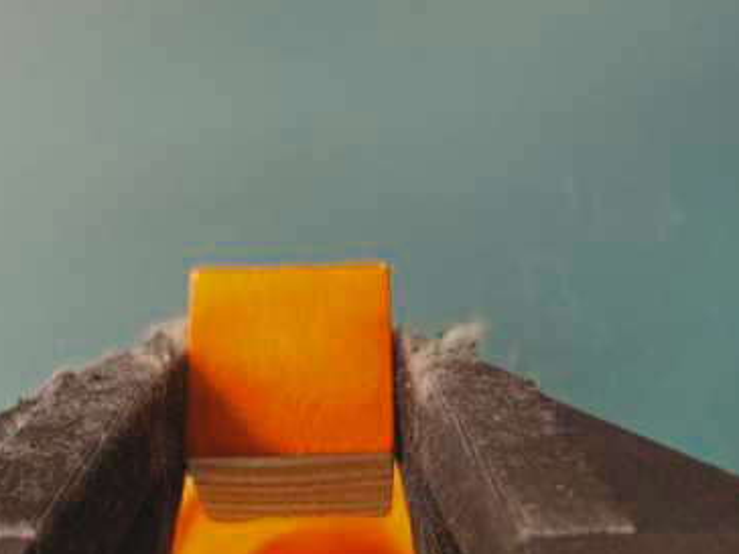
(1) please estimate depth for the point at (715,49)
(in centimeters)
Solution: 36.6 cm
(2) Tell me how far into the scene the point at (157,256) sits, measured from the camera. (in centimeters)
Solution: 34.3 cm
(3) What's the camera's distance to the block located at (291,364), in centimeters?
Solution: 15.8 cm
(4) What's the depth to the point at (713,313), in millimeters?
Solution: 331 mm
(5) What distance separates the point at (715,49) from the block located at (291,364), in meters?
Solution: 0.243 m
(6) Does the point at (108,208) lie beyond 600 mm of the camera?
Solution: no
